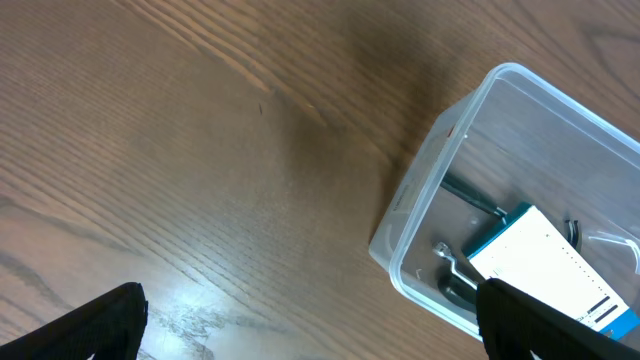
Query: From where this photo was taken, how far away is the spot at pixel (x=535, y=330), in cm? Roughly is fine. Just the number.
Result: 7
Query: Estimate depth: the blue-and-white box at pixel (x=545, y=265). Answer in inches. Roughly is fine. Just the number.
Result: 11
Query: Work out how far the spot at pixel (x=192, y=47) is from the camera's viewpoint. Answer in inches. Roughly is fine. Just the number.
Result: 12
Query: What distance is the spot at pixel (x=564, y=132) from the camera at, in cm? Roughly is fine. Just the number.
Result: 35
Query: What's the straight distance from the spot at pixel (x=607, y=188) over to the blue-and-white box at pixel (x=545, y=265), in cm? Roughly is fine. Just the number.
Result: 14
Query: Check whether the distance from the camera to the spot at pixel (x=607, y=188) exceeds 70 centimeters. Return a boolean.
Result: False
